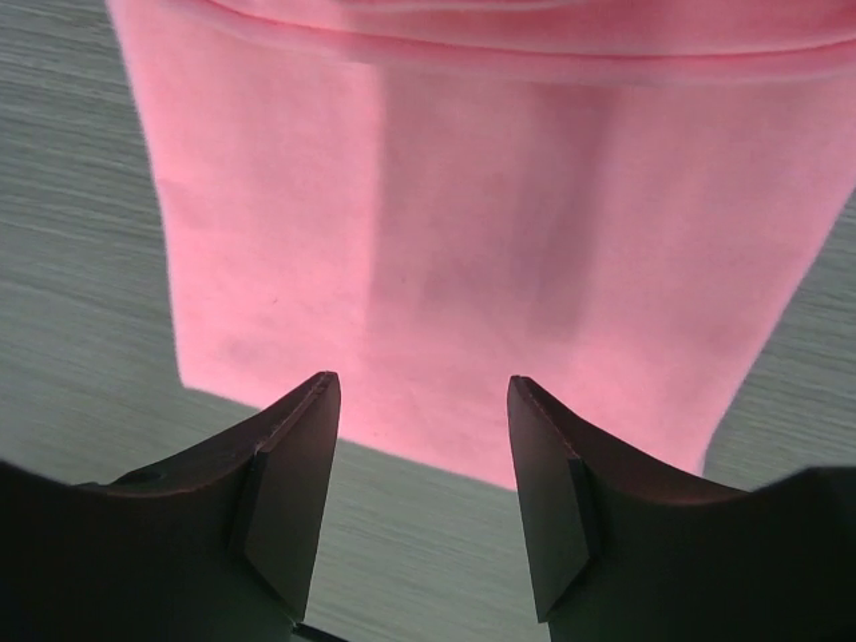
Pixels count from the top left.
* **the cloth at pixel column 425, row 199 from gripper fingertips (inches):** 2.3
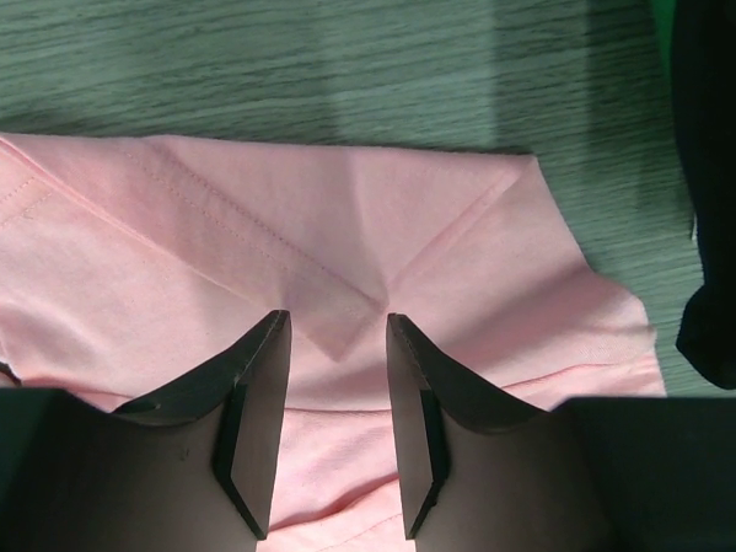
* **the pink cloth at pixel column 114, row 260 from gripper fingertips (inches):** 2.9
